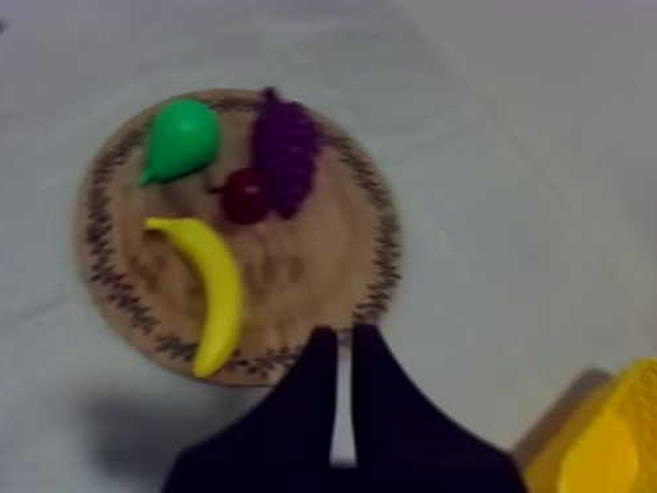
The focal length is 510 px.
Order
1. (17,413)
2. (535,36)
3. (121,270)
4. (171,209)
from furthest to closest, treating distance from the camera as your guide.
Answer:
(535,36) → (171,209) → (121,270) → (17,413)

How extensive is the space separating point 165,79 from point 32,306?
0.273 m

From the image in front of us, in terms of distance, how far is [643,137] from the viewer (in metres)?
0.509

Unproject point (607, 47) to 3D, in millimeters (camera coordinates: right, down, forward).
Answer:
(326, -237, 503)

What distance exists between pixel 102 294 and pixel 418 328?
28.2cm

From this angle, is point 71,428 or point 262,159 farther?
point 262,159

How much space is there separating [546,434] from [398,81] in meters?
0.439

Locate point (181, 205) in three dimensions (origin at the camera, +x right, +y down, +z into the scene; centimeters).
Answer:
(-13.4, -3.7, 45.1)

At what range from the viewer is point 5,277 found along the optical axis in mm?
374

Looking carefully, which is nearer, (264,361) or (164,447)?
(164,447)

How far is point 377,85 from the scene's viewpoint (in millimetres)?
585

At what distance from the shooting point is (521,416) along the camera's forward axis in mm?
456

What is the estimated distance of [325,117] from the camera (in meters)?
0.530

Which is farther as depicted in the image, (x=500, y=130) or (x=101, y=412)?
(x=500, y=130)

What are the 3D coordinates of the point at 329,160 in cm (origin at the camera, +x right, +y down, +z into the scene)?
(0.1, -8.6, 50.9)

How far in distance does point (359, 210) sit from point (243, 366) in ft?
0.622

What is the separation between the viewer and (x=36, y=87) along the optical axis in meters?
0.456

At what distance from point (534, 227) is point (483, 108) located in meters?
0.176

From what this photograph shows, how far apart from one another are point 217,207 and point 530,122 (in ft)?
1.338

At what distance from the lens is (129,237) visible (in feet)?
1.378

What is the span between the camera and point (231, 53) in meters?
0.546

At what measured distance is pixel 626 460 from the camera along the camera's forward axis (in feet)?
1.497

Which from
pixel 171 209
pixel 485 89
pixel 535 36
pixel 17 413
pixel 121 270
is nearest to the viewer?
pixel 17 413
